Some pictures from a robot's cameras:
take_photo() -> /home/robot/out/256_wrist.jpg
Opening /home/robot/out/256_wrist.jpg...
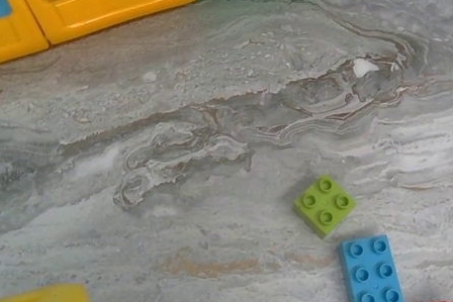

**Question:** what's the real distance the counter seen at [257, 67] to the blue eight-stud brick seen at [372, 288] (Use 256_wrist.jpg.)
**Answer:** Roughly 196 millimetres

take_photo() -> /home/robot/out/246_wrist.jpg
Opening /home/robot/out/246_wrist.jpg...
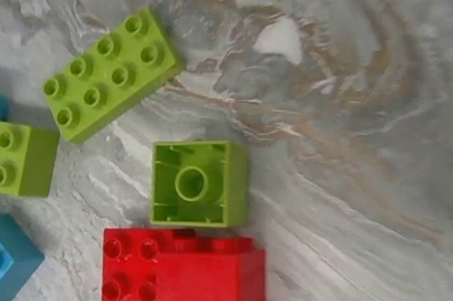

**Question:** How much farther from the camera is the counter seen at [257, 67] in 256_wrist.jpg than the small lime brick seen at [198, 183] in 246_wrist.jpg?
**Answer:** 134 millimetres

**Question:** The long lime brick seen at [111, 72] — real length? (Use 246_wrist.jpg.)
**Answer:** Roughly 64 millimetres

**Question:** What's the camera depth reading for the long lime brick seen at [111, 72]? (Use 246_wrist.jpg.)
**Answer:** Roughly 219 millimetres

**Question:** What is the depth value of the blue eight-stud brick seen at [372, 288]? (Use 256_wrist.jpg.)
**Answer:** Roughly 255 millimetres

